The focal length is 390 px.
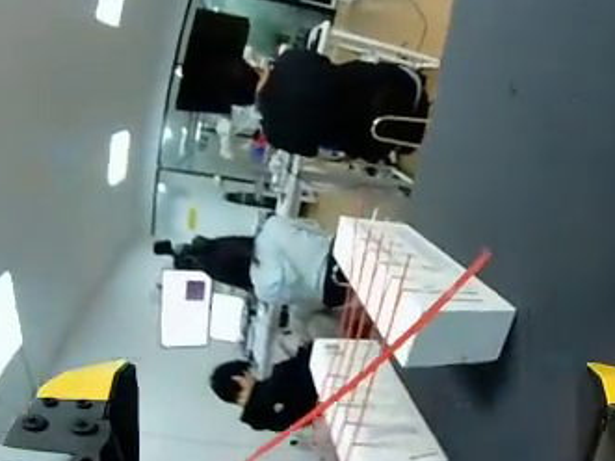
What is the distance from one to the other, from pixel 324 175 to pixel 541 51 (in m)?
1.818

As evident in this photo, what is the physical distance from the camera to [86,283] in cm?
403.0

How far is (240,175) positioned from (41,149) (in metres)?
3.834

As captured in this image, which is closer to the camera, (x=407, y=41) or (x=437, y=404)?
(x=437, y=404)

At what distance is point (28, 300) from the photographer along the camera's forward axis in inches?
102.72

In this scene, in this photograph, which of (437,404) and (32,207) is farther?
(32,207)

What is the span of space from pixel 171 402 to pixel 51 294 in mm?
1475

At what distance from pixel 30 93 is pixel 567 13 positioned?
3.023 meters

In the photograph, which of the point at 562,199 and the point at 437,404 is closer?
the point at 562,199

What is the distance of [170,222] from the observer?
6295 mm

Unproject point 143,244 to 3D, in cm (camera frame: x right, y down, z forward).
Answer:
(-273.4, 26.3, 614.3)

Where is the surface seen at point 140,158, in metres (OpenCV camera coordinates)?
(-2.577, -1.036, 5.537)

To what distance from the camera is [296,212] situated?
6.935ft

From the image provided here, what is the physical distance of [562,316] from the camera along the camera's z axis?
27.8cm

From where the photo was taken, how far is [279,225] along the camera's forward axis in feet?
5.270

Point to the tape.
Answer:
(387, 352)

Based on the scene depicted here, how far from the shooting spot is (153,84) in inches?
206.80

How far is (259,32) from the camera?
5.513 m
